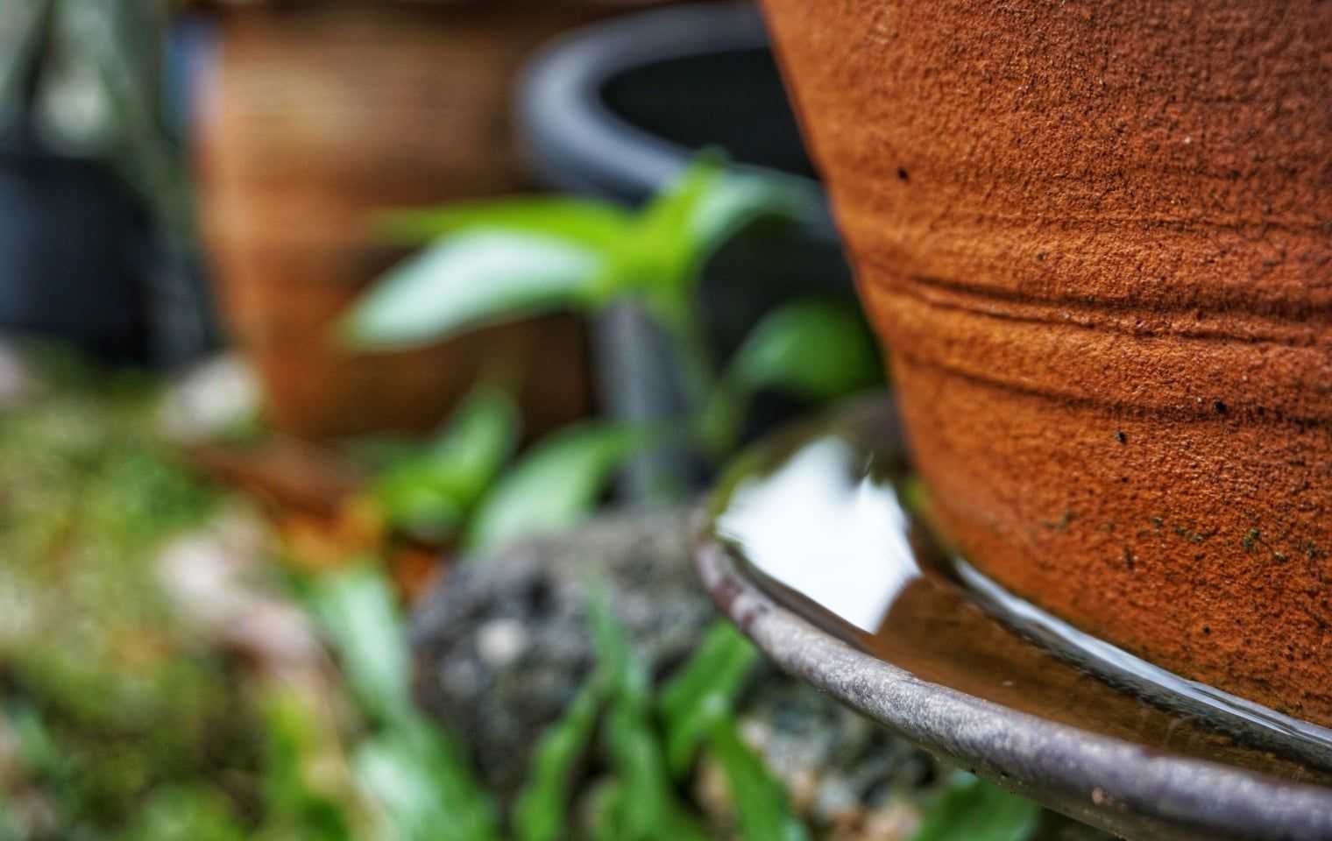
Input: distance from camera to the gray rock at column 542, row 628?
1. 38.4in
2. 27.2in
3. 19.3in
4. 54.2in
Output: 3
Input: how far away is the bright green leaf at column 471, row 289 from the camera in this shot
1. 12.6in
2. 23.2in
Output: 2
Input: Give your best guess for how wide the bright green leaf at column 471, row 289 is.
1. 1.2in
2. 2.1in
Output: 1
